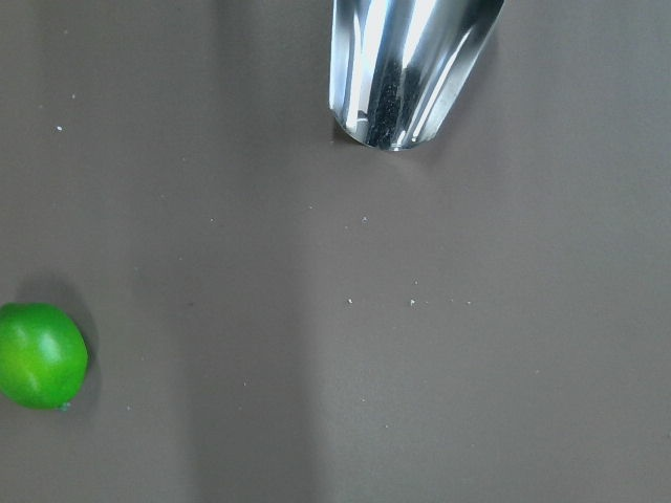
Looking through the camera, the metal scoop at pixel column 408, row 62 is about 29cm away.
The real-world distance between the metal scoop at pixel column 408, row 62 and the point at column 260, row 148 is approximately 11cm.
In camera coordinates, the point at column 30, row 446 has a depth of 34cm.
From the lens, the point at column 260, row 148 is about 32cm away.
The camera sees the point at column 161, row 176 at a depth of 32cm.
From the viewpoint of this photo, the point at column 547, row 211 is 31cm away.
